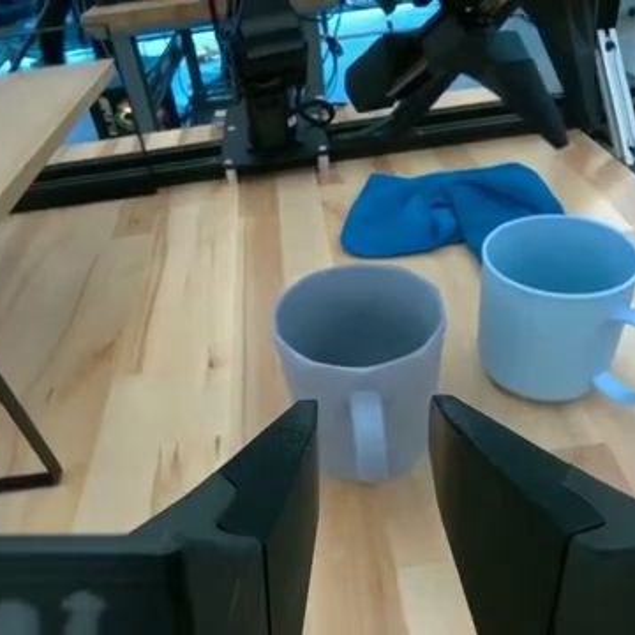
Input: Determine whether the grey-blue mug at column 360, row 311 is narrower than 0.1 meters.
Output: Yes.
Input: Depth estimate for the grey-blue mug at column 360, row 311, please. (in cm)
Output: 33.2 centimeters.
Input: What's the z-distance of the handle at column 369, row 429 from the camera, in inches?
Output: 9.9 inches.
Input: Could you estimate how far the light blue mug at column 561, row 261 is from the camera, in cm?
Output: 36.1 centimeters.
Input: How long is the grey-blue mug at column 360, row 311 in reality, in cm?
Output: 12.0 centimeters.
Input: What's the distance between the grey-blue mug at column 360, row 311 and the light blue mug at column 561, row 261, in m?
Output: 0.137 meters.
